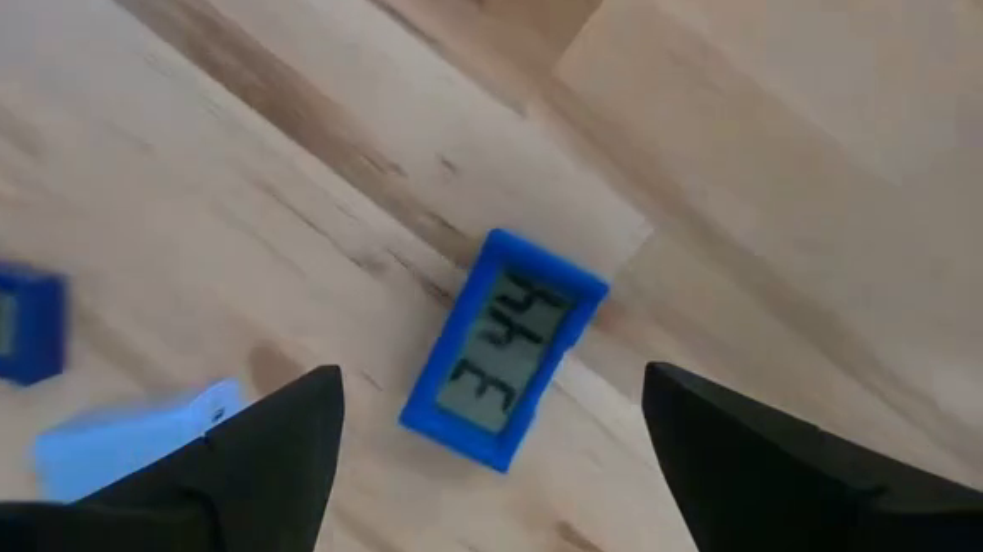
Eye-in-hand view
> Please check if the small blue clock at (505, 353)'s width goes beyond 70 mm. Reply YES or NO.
NO
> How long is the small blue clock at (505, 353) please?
Around 62 mm, longest side.
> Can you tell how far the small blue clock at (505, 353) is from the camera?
The camera is 154 mm from the small blue clock at (505, 353).
